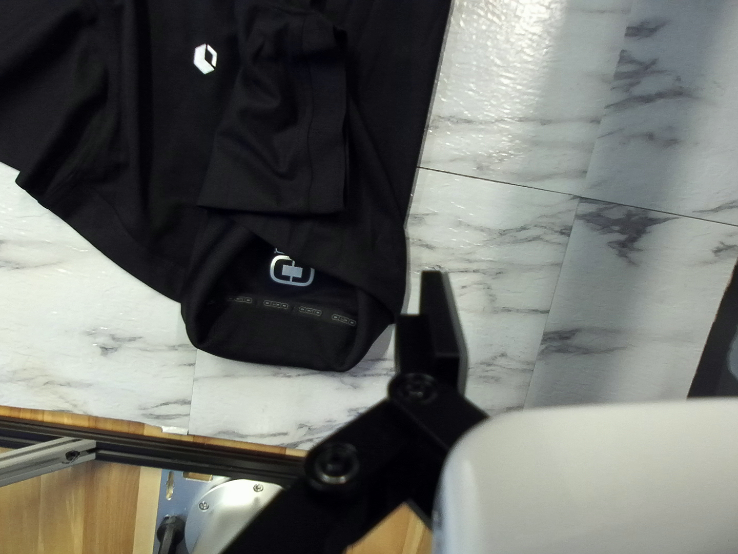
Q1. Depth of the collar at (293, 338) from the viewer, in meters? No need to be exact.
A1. 0.47 meters.

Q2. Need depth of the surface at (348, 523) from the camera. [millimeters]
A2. 92 millimeters.

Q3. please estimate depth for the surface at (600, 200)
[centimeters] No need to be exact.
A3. 47 centimeters.

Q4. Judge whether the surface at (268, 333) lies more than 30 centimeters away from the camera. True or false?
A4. True.

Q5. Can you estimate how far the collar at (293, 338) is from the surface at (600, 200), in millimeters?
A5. 292 millimeters.

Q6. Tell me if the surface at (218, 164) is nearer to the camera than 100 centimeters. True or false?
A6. True.

